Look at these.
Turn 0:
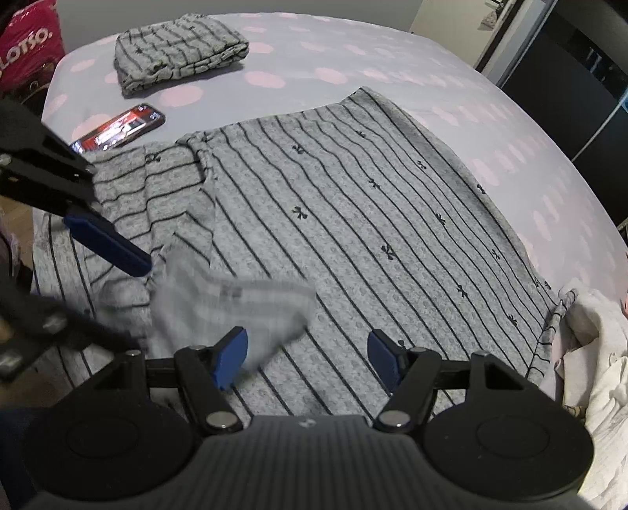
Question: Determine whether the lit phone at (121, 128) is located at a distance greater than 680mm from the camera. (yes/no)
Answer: no

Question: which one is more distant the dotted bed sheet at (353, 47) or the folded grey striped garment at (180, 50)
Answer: The dotted bed sheet lies farther out.

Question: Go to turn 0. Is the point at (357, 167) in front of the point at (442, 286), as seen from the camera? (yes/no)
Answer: no

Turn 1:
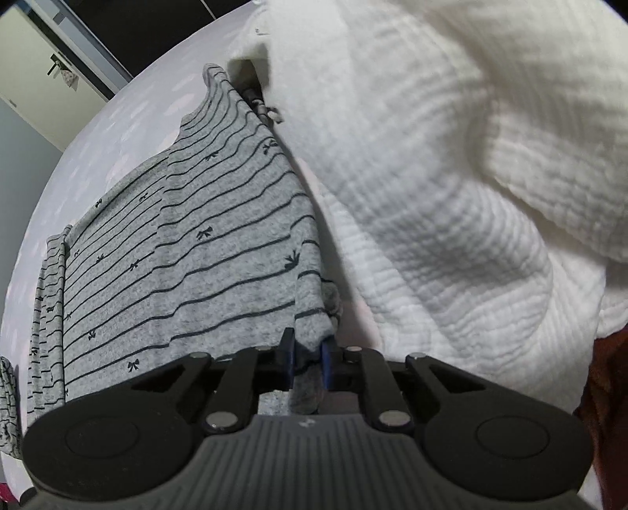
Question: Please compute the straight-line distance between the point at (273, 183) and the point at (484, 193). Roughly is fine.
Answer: roughly 181mm

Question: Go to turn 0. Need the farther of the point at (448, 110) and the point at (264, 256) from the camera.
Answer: The point at (448, 110) sits farther back.

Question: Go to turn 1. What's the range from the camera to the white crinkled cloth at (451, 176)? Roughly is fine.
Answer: Maybe 70mm.

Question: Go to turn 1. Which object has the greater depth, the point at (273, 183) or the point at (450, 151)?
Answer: The point at (273, 183) is the farther one.

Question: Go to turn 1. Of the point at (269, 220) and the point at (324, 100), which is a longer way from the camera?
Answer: The point at (269, 220) is the farther one.

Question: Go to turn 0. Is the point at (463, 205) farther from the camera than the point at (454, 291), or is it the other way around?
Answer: The point at (463, 205).

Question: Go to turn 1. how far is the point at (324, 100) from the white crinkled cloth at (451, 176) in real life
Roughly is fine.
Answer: Estimated: 50mm.

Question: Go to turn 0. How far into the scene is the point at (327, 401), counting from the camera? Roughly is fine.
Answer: Depth: 220mm.

